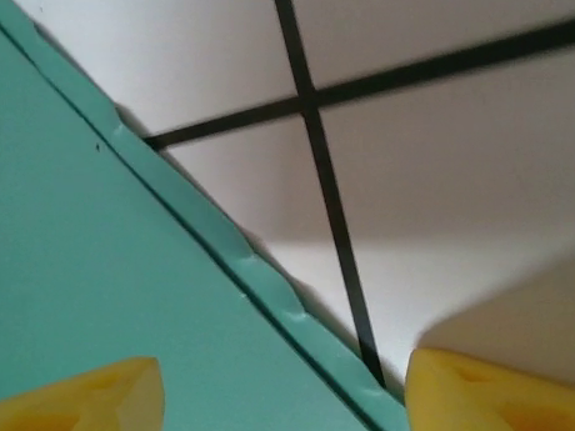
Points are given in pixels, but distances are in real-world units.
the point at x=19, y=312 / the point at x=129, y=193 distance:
11 cm
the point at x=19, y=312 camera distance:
21 cm
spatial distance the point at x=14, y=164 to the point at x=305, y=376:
13 cm
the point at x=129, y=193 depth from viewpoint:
13 cm
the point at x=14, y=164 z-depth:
17 cm
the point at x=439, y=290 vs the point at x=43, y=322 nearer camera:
the point at x=439, y=290
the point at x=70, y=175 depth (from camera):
15 cm
